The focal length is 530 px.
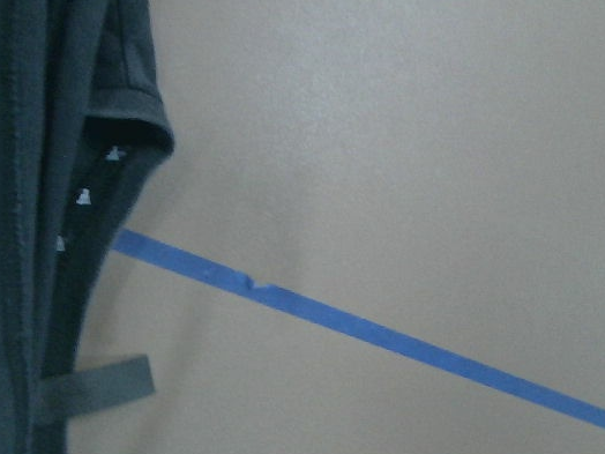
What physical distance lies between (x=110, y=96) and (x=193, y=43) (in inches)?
1.99

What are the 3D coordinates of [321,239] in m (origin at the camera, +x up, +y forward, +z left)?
(-0.006, 0.247, -0.009)

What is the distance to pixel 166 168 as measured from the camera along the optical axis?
222 mm

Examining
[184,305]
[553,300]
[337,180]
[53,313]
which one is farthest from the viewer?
[553,300]

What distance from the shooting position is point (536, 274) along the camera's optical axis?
294 millimetres

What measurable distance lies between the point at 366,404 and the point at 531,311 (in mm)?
109

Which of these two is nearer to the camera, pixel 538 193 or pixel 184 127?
pixel 184 127

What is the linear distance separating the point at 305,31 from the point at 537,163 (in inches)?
5.88

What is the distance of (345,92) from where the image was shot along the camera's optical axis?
0.259 m

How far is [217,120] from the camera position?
9.17 inches

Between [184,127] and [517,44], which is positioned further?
[517,44]

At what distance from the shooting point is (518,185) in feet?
0.969

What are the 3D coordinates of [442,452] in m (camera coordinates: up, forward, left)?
(-0.110, 0.261, -0.068)

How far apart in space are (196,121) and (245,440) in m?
0.138

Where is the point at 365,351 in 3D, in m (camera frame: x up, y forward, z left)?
(-0.058, 0.250, -0.029)

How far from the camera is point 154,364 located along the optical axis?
21.4cm

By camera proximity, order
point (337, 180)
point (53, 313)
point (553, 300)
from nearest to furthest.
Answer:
1. point (53, 313)
2. point (337, 180)
3. point (553, 300)

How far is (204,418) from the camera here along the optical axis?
220 millimetres

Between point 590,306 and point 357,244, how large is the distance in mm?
152

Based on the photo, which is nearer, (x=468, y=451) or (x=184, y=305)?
(x=184, y=305)

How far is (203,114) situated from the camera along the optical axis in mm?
231

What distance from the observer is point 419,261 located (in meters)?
0.266

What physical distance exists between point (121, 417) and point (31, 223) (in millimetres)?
83
